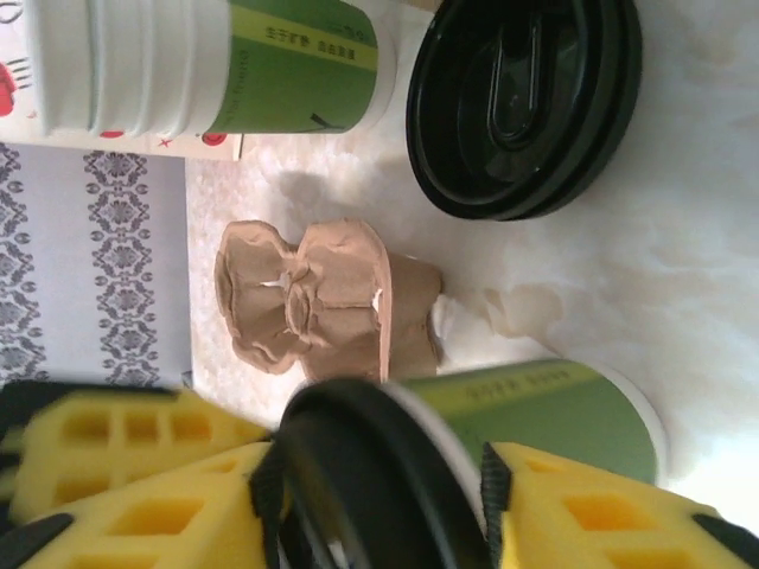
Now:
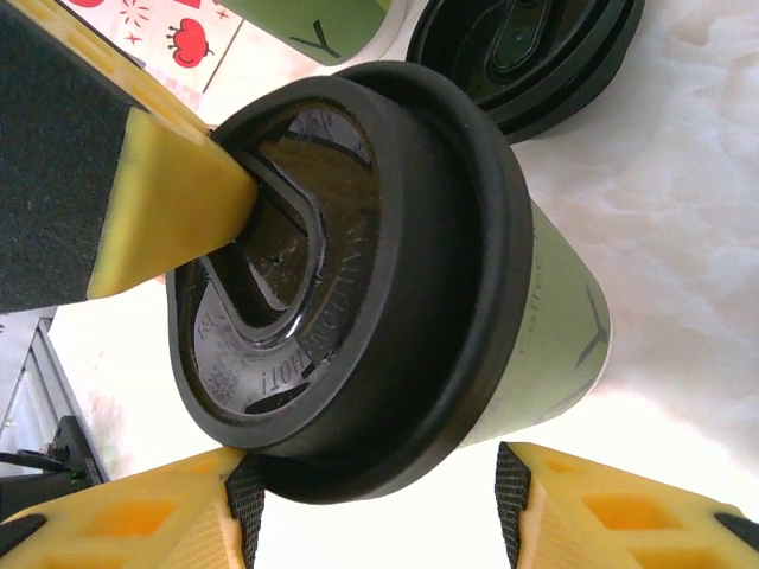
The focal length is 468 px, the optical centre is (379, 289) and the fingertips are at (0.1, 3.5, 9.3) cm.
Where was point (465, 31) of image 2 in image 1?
[457, 92]
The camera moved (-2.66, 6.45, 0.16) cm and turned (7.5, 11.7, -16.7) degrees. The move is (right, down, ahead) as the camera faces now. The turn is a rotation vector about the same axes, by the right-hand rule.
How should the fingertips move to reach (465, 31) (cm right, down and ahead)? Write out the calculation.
Same point in image 1: (457, 92)
Lens distortion: small
With the camera's turn undone = (457, 92) rotated by (-7.5, -11.7, 16.7) degrees = (402, 179)
Shift in y = 179 - 31 = 148 px
Pixels from centre = 179 - 289 = -110 px
Depth = (focal length * move down - pixels from centre * move ahead) / shift = (468 * 6.45 - (-110) * 0.16) / 148 = (3018.6 - (-17.6)) / 148 = 3036.2 / 148 = 20.5 cm
Right of the camera = (x - centre x) * depth / focal length = (465 - 379) * 20.5 / 468 = 3.8 cm
Down from the camera = (y - centre y) * depth / focal length = (31 - 289) * 20.5 / 468 = -11.3 cm
From the fingertips = (right, down, depth) - fingertips = (3.8, -11.3, 20.5) - (0.1, 3.5, 9.3) = (3.7, -14.8, 11.2) cm
Between the fingers? no
